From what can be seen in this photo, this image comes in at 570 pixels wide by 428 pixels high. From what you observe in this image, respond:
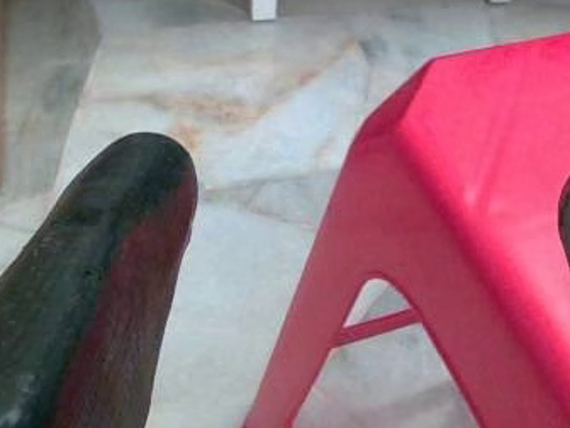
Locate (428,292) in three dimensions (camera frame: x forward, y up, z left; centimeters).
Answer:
(26.4, -3.0, -5.6)

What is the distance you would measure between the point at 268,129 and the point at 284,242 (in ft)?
0.588

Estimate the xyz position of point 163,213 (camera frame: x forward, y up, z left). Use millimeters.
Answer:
(92, 0, 16)

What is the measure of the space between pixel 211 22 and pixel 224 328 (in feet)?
1.682

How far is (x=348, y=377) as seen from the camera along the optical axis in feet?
2.256

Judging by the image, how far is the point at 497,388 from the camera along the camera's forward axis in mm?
229

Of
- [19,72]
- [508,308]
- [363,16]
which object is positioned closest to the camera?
[508,308]

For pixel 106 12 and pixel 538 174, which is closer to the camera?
pixel 538 174

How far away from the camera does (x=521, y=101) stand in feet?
0.920

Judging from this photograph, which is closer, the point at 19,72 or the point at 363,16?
the point at 19,72

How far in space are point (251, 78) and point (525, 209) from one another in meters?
0.745

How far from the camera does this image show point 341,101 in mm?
934

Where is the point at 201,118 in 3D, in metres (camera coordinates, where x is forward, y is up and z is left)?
(0.897, 0.126, 0.109)

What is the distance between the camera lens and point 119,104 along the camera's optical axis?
90.4 centimetres

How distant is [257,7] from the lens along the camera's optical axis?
101.1 centimetres

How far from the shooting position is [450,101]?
27.9cm

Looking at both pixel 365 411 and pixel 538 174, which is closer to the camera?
pixel 538 174

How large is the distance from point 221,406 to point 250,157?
32.1 centimetres

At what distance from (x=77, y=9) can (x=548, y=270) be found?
94.9 cm

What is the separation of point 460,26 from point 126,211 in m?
1.064

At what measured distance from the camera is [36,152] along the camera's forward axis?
0.846 meters

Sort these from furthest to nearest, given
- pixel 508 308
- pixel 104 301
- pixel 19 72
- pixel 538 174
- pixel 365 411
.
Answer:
pixel 19 72, pixel 365 411, pixel 538 174, pixel 508 308, pixel 104 301

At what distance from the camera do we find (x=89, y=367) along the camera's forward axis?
0.216 feet
